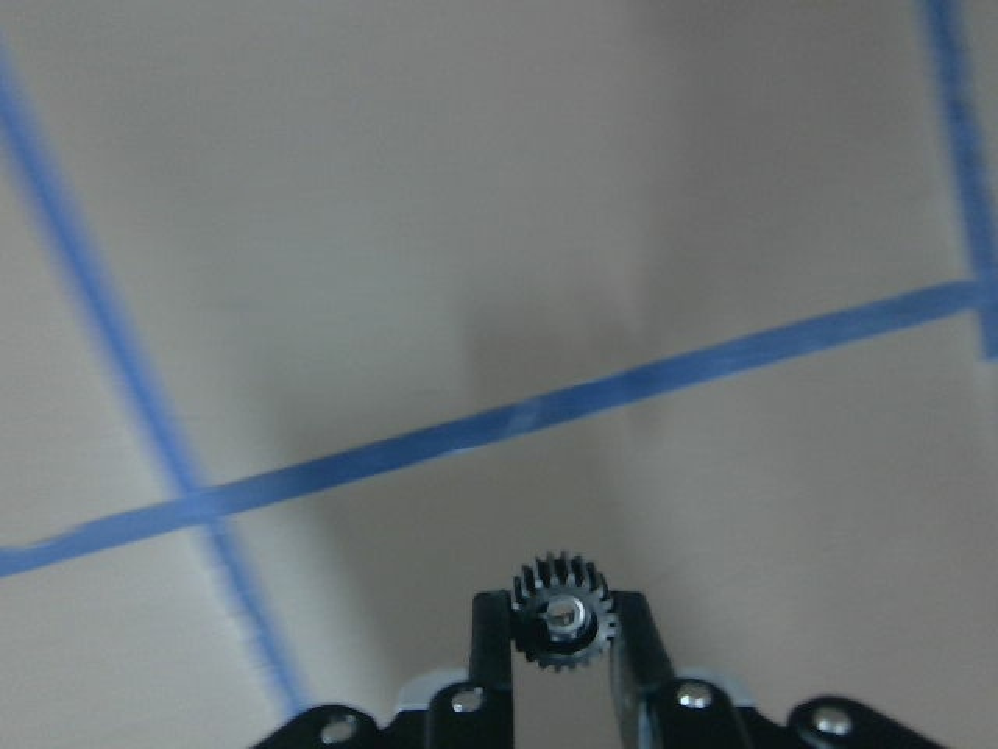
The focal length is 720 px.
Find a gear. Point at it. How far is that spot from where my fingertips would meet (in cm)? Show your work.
Where the fingertips would meet: at (559, 636), depth ≈ 16.0 cm
Gear: at (563, 601), depth ≈ 14.5 cm
Forward = object depth - fingertip depth = 14.5 - 16.0 = -1.5 cm
Right of the fingertips ≈ 0.0 cm
Down from the fingertips ≈ -1.3 cm
Straight-line distance = sqrt(forward^2 + right^2 + down^2) = sqrt((-1.5)^2 + 0.0^2 + (-1.3)^2) = 2.0 cm
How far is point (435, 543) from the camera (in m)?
0.209
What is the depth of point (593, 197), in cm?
18.7
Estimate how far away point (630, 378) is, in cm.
19.8
